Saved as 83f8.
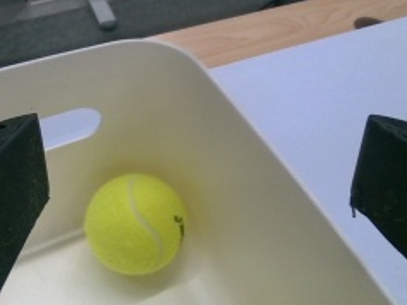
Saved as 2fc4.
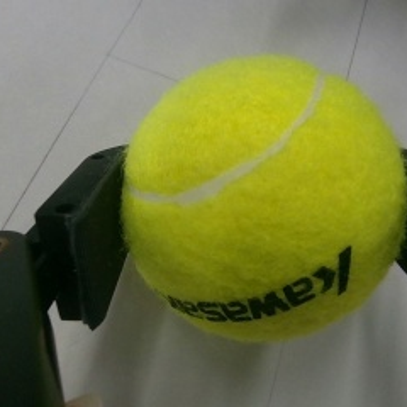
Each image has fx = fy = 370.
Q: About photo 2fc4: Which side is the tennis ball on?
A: right
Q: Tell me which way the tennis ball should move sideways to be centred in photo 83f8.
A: right
